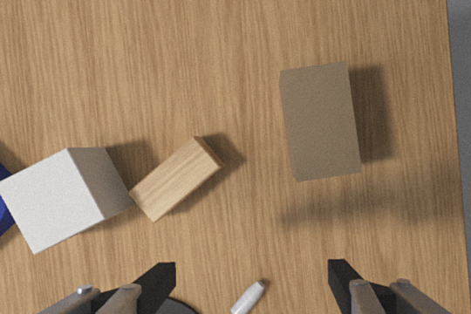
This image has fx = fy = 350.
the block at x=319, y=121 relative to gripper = Right by 35 millimeters, up by 71 millimeters, forward by 31 millimeters.
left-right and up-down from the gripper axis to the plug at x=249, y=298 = Left by 6 millimeters, down by 39 millimeters.
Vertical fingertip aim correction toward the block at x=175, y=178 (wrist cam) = Up.
